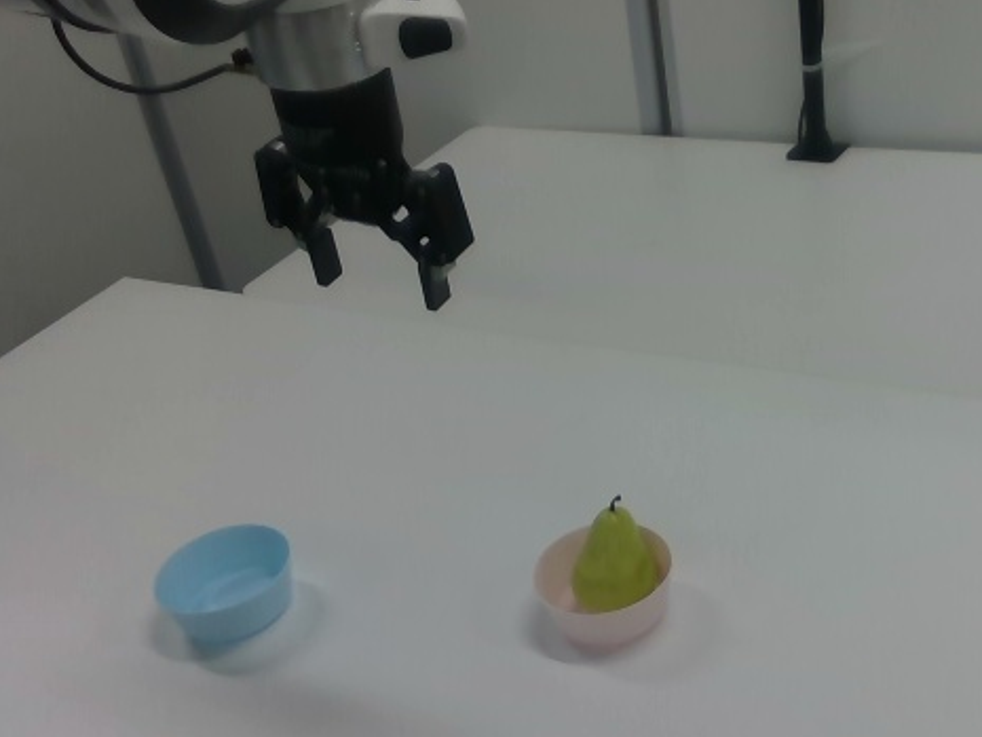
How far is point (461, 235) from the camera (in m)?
0.844
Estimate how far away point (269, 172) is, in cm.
85.9
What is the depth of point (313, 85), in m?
0.758
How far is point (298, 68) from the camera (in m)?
0.751
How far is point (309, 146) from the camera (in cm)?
79.3
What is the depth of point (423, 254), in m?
0.843
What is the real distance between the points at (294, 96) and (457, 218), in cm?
12.5
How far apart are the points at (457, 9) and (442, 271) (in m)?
0.173
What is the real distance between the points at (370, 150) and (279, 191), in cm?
10.3
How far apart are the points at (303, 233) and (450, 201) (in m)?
0.124
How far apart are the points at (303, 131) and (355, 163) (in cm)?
3.6
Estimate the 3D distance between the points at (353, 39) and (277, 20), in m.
0.044
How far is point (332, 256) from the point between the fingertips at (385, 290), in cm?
4.7
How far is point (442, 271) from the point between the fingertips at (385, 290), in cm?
6.0
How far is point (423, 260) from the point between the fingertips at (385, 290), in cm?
6.6
